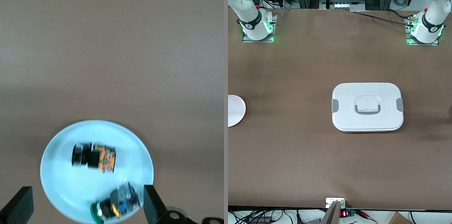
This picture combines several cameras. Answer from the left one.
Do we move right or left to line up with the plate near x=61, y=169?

left

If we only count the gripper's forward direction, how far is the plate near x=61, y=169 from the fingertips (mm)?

155 millimetres

